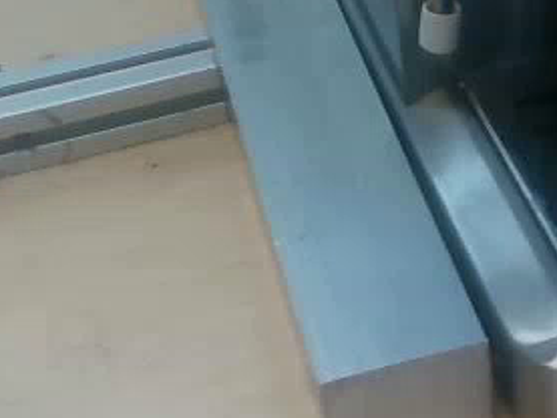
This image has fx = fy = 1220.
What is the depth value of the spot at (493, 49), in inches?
16.0 inches

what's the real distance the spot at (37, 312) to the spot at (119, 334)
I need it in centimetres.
3.4 centimetres

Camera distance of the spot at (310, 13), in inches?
18.5 inches

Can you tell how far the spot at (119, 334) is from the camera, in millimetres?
432 millimetres

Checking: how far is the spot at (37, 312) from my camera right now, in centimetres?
44.5 centimetres

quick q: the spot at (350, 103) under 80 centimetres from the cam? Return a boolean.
true

